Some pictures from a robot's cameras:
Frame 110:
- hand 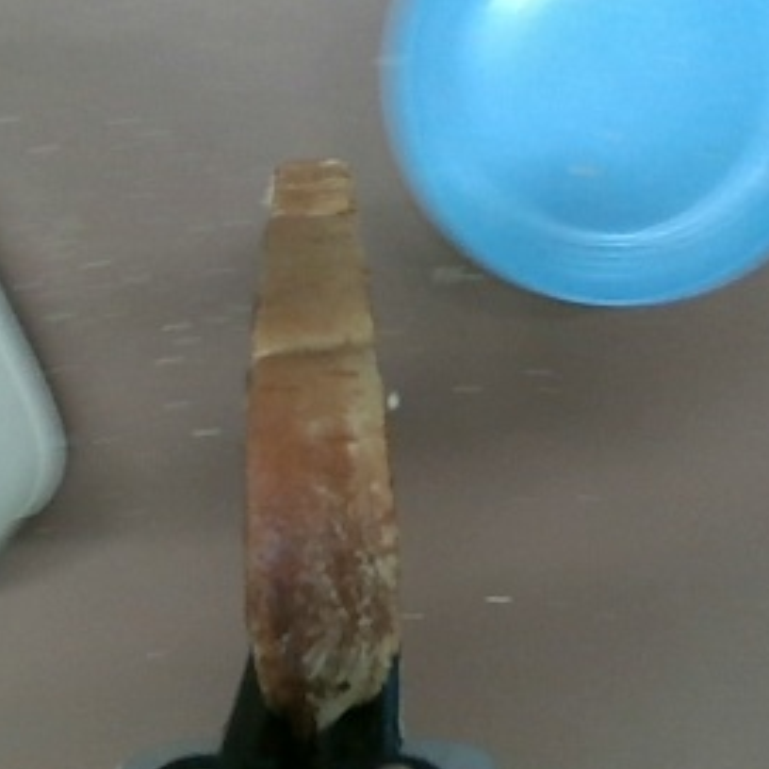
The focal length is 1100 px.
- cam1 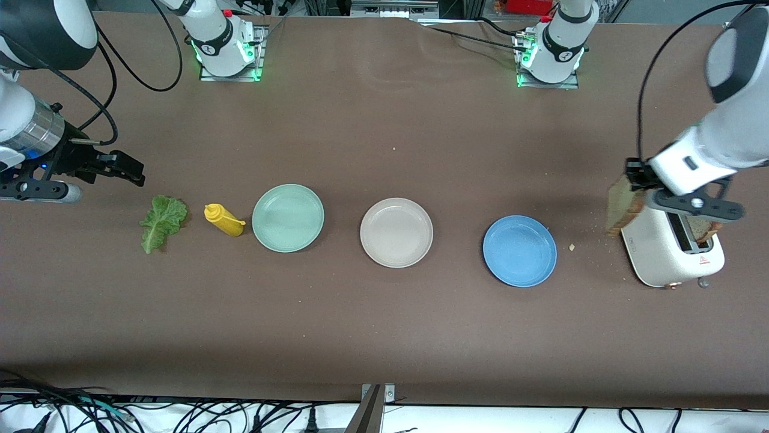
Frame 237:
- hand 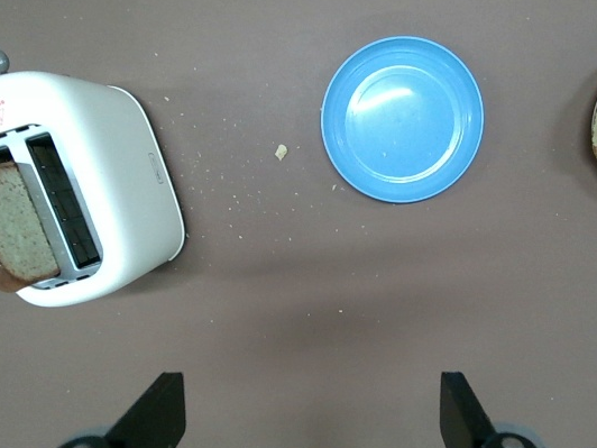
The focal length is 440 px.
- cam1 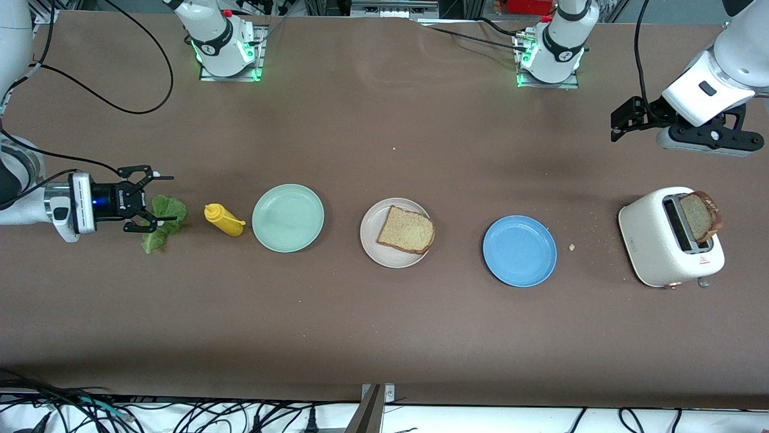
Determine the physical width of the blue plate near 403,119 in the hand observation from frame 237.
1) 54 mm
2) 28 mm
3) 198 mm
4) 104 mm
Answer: 3)
